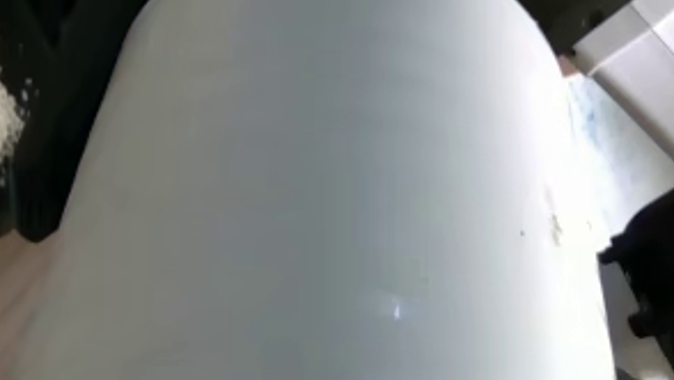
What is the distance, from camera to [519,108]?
0.269ft

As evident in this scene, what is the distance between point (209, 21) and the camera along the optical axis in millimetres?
83

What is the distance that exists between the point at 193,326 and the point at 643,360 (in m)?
0.360

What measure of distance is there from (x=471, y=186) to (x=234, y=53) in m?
0.028

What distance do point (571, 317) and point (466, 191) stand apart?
0.016 m

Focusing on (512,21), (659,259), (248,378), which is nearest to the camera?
(248,378)

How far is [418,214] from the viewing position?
0.069 m

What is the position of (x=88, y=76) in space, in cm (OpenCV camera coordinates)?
(-3.5, -1.6, 10.2)

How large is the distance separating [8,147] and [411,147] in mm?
504

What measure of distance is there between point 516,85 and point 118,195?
0.045 m

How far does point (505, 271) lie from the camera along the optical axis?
7.0cm

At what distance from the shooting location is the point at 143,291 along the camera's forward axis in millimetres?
66

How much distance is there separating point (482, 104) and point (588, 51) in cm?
18.0

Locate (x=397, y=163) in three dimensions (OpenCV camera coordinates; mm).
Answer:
(6, -3, 72)

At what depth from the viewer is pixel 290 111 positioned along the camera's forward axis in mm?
73

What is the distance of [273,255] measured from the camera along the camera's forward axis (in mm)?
65

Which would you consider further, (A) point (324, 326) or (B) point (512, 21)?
(B) point (512, 21)

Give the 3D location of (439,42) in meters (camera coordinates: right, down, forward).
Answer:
(0.011, -0.016, 0.081)

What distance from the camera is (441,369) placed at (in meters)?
0.062

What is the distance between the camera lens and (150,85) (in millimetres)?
81

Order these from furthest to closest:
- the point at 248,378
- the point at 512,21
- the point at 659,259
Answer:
the point at 659,259, the point at 512,21, the point at 248,378

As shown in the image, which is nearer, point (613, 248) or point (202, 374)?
point (202, 374)
